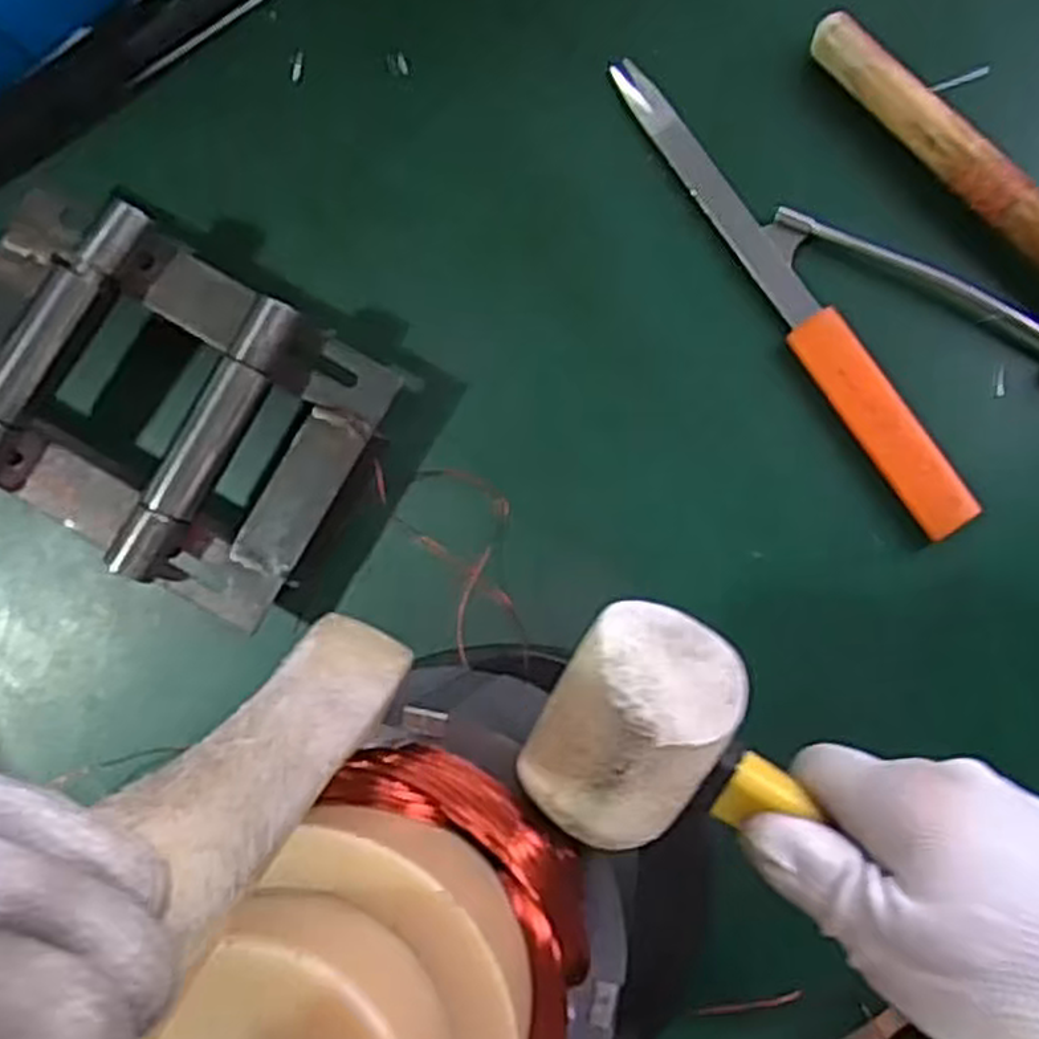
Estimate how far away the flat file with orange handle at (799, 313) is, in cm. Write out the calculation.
Edges: (614, 61), (960, 528)
Real span ≈ 26.9 cm
Apparent span = sqrt((960 - 614)^2 + (528 - 61)^2) = 581 px
Focal length ≈ 980 px
Distance = focal length * real span / apparent span = 980 * 26.9 / 581 = 45.4 cm
